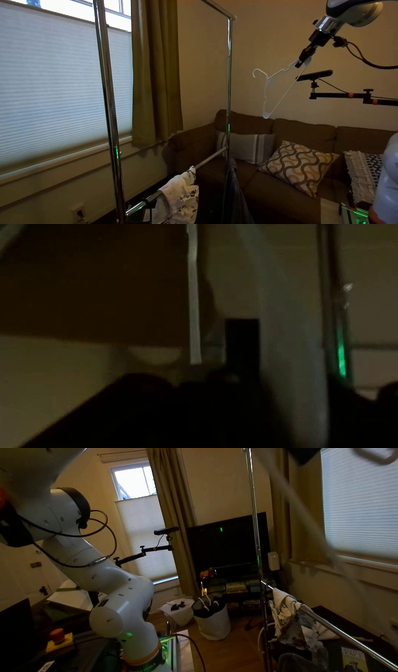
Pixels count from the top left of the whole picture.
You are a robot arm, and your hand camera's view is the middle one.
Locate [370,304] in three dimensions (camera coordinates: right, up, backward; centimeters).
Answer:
(50.9, 9.6, -170.8)

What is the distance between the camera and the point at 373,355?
163.2 centimetres

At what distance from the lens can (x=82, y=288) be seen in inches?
47.54

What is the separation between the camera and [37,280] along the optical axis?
122.4 centimetres

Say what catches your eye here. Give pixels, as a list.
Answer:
- hanger (295, 347)

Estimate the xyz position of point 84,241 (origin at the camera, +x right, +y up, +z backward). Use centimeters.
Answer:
(-26.3, 21.7, -123.9)

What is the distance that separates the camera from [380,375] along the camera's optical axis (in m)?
1.605

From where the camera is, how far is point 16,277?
1235 mm

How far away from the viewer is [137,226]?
49.04 inches

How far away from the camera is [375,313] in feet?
5.550

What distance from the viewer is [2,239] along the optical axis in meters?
1.228
